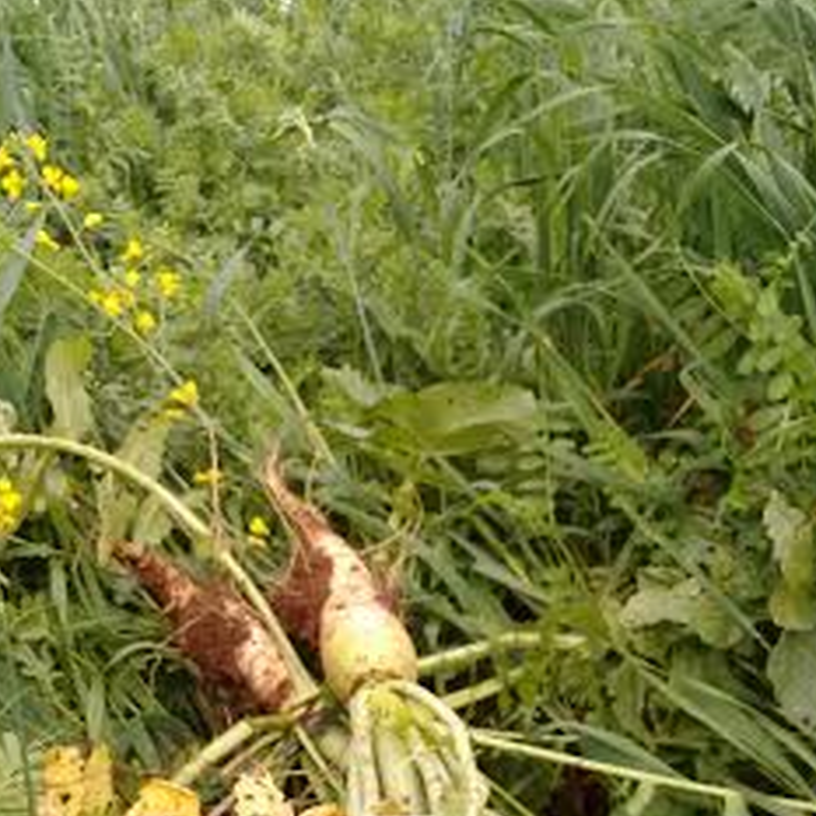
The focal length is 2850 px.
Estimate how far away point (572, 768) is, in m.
1.693
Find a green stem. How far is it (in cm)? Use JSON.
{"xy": [166, 502], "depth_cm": 183.4}
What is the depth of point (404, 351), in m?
2.000
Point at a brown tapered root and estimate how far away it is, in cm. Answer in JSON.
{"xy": [215, 635], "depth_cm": 177.1}
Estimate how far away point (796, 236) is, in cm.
176.7
